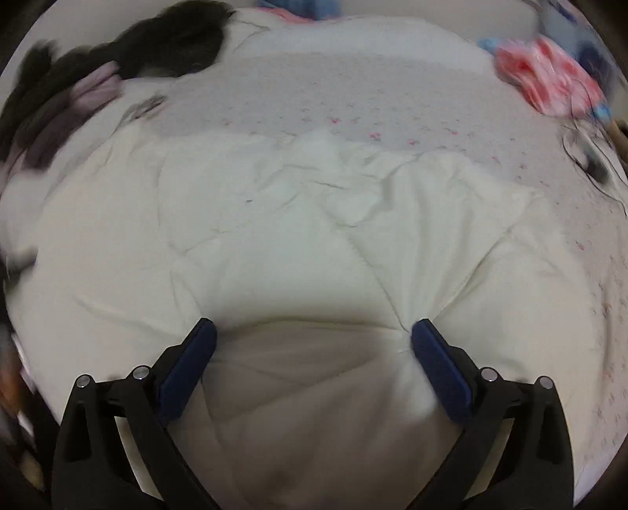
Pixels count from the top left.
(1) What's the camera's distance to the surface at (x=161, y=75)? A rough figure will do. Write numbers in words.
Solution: Forty-nine centimetres
